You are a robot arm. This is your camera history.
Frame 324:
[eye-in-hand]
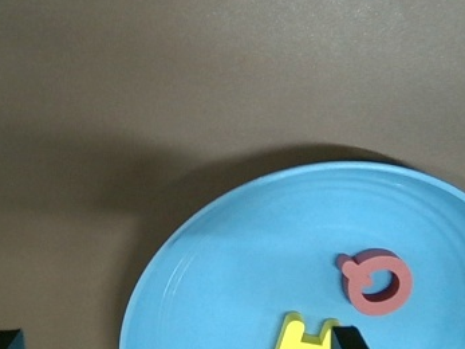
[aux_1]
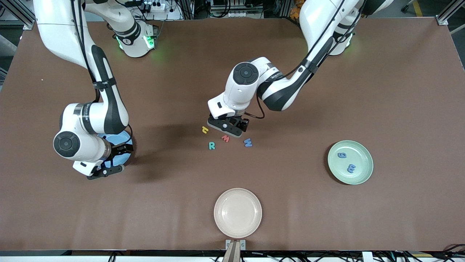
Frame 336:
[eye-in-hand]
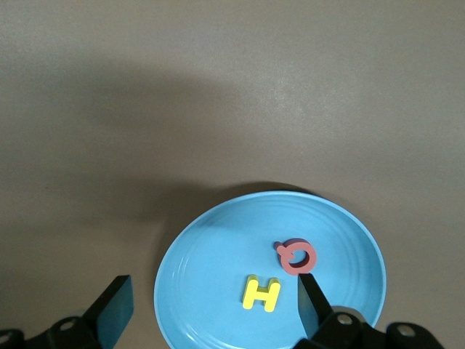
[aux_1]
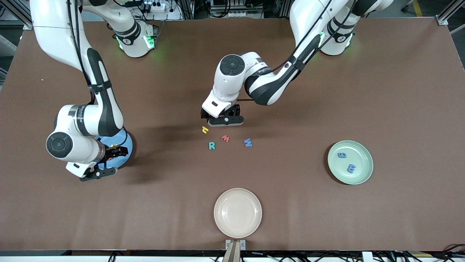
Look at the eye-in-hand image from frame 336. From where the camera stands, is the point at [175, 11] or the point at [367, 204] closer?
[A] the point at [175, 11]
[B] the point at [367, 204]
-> A
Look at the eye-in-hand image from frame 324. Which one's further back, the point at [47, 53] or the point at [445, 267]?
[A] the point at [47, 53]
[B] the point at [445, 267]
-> B
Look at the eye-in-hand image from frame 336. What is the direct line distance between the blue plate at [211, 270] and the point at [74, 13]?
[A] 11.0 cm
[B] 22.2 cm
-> B
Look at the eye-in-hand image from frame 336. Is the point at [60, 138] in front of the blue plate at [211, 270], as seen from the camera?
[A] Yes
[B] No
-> A
